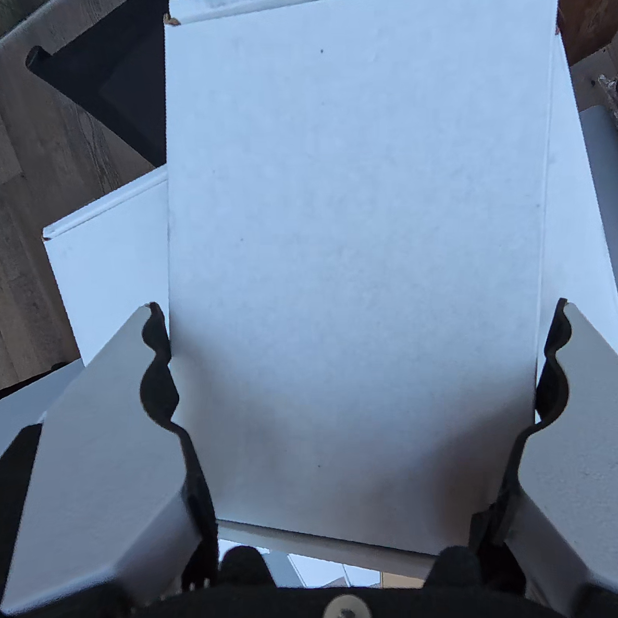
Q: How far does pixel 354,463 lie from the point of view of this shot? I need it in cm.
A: The depth is 11.6 cm.
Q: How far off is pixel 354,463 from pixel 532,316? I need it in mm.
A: roughly 62 mm
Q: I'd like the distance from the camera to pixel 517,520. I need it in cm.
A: Looks like 6.4 cm.
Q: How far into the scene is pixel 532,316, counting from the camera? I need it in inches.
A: Approximately 3.7 in.
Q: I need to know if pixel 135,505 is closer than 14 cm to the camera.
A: Yes
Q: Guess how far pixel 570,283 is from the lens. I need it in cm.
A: I'd say 16.3 cm.
